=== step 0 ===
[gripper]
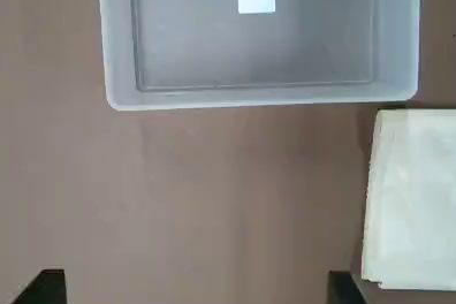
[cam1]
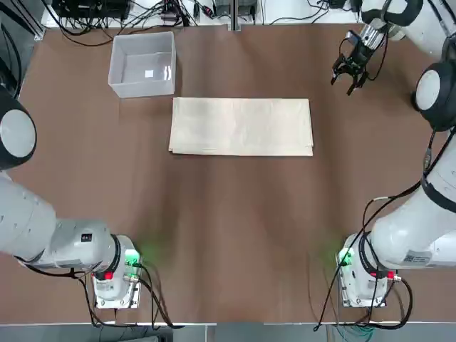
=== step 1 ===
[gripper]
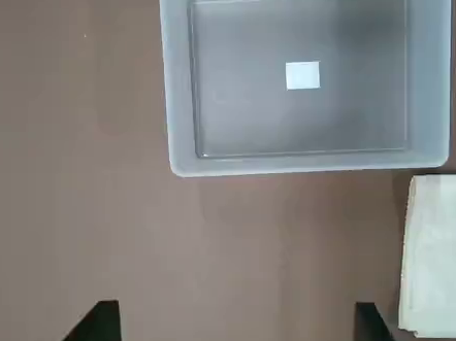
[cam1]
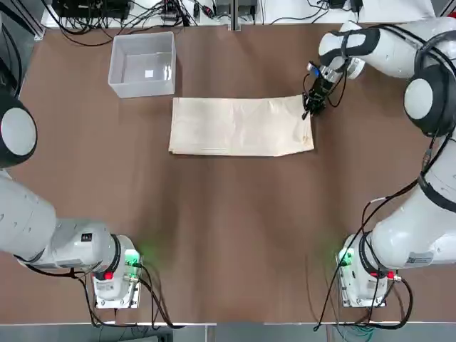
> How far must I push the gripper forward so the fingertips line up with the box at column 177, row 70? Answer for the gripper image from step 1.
35.5 cm
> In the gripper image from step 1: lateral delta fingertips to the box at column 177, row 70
left by 10.0 cm
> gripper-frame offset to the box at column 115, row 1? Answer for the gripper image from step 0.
left by 11.6 cm, up by 15.1 cm, forward by 35.4 cm
